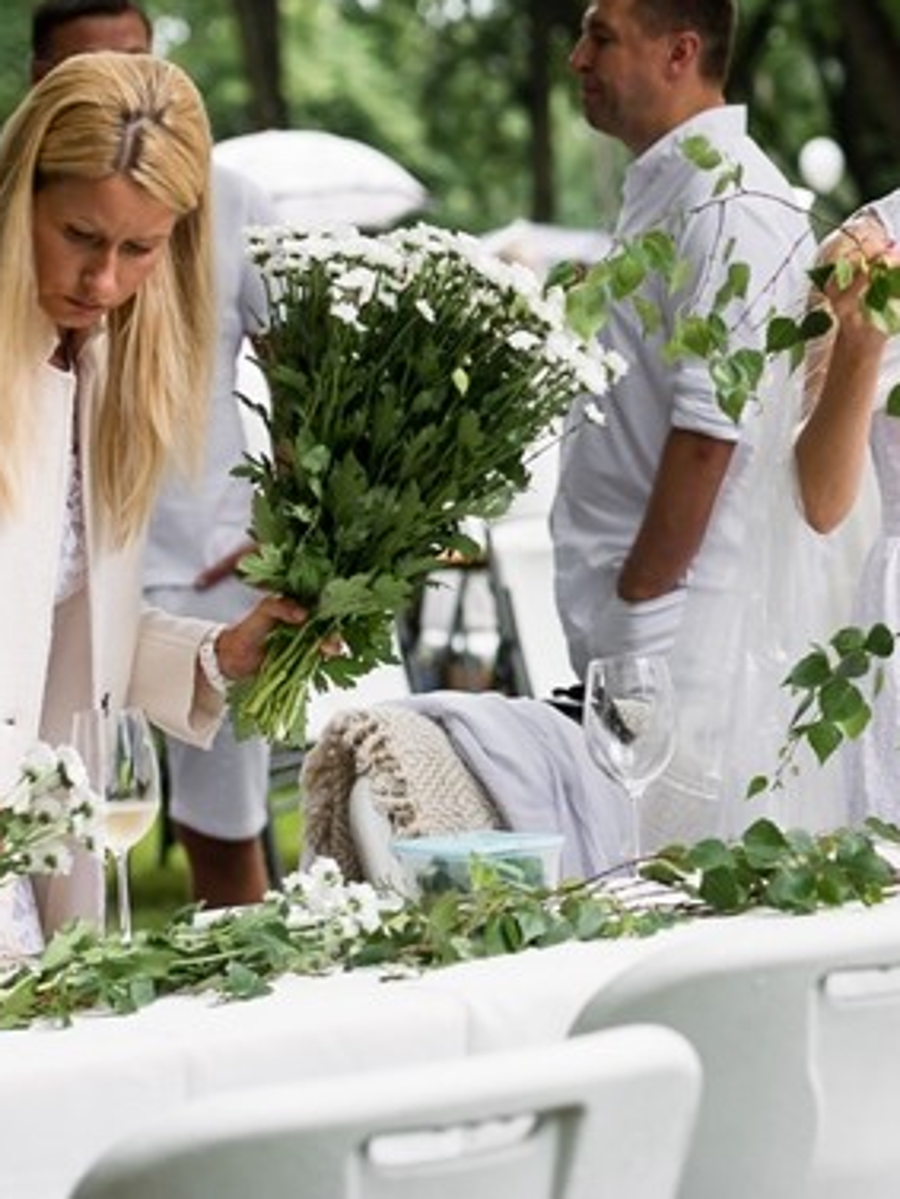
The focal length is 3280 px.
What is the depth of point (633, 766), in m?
3.385
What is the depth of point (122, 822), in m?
2.971
